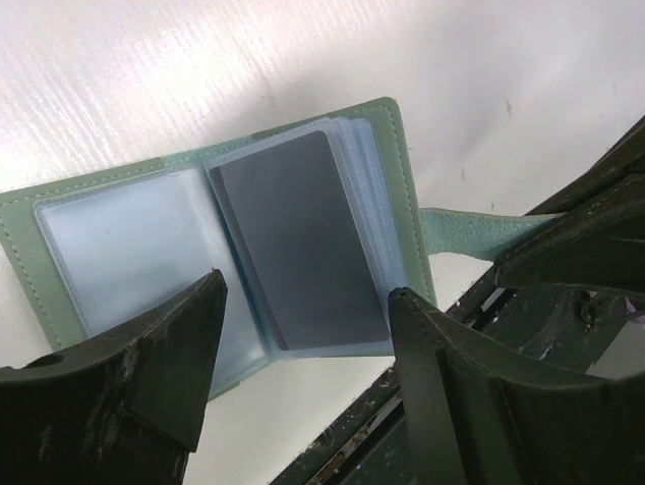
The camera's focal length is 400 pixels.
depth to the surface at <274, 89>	18 cm.
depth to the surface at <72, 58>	14 cm.
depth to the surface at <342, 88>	20 cm.
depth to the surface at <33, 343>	14 cm.
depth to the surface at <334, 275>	15 cm.
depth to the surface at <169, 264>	16 cm.
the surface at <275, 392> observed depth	19 cm.
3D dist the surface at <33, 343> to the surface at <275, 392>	10 cm.
